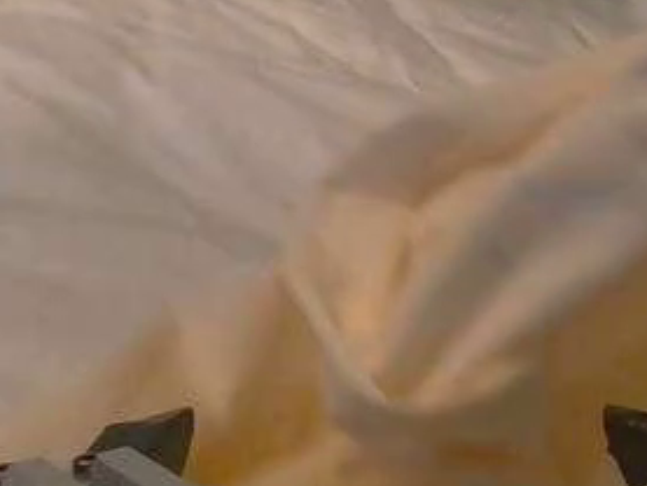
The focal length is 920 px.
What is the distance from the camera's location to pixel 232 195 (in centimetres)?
52.8

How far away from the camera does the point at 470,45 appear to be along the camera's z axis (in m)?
1.014

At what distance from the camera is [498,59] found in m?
0.978

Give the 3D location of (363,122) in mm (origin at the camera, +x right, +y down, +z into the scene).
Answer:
(29, -86, 656)

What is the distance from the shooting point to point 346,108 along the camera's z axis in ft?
2.190

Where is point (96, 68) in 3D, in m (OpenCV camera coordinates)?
(-0.155, -0.120, 0.636)

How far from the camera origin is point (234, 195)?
52.9cm

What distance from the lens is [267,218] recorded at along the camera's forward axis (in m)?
0.513

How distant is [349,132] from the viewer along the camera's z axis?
63.4cm

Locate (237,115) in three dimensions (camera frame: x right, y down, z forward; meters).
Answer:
(-0.057, -0.085, 0.615)

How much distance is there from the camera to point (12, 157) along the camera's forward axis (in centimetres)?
49.3

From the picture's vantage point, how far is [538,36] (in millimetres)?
1159
